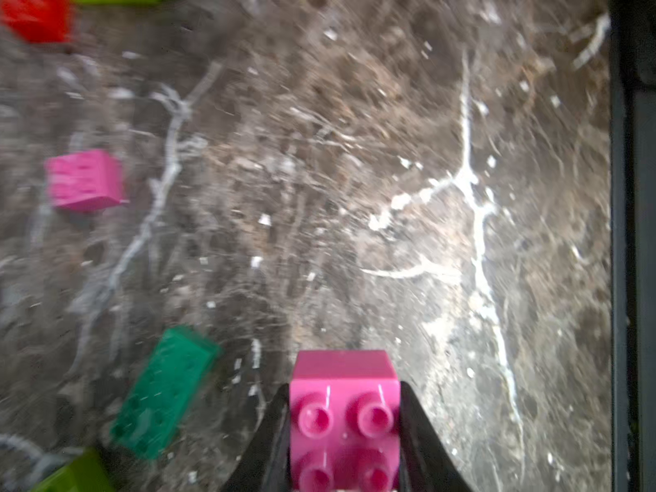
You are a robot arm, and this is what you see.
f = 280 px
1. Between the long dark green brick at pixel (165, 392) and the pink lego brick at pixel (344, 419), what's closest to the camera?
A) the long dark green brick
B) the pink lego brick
B)
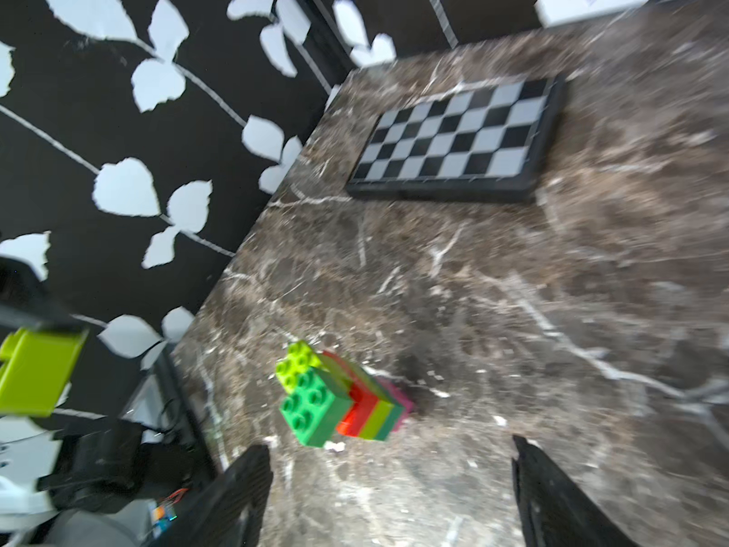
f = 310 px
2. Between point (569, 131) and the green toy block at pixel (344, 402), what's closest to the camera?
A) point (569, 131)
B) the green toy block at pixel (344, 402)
B)
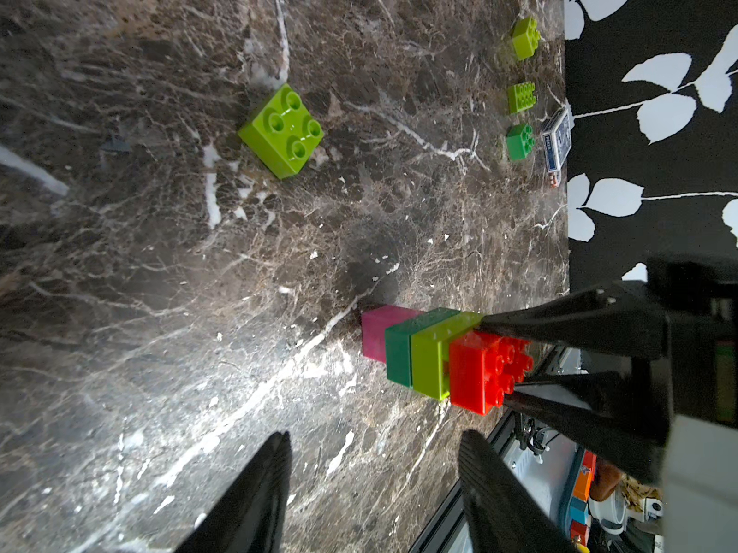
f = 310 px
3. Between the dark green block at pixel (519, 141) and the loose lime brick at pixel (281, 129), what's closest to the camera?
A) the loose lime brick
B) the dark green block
A)
